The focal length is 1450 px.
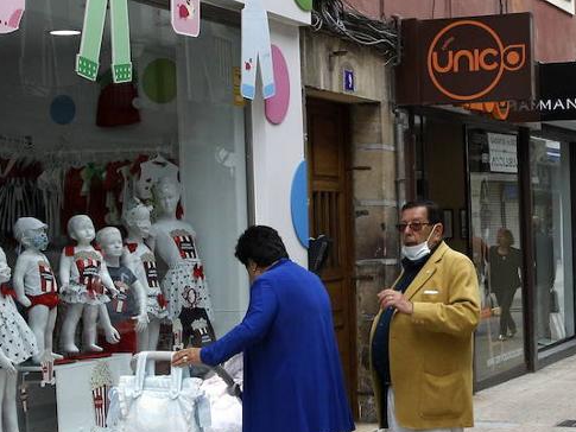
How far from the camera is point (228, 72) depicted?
947 centimetres

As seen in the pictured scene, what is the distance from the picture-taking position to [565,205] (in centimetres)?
1864

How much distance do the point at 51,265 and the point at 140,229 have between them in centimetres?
93

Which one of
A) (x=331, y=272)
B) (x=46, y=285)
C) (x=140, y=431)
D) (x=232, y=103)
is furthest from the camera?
(x=331, y=272)

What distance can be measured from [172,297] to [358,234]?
9.76ft

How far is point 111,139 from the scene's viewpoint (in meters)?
8.67

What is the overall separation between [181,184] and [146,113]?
1.97ft

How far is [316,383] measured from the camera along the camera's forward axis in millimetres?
6708

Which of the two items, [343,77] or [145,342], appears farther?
[343,77]

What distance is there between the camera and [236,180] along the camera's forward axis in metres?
9.65

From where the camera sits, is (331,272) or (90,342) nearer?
(90,342)

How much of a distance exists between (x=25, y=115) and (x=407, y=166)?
5165 mm

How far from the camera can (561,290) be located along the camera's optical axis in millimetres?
18515

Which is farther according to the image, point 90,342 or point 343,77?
point 343,77

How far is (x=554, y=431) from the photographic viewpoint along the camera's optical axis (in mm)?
11609

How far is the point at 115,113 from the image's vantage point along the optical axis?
8.70 m

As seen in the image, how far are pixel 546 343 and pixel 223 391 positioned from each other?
1101 centimetres

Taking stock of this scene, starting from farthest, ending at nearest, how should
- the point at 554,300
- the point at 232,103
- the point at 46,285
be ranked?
the point at 554,300 > the point at 232,103 > the point at 46,285

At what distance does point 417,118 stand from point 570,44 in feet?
18.8

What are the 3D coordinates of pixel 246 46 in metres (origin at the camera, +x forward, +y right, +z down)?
(9.30, -0.27, -1.08)

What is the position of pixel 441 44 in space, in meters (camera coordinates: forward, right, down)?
(11.99, 1.27, -1.43)

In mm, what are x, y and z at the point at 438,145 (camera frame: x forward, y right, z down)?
(13473, 1408, -659)

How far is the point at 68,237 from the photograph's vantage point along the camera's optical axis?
8338mm
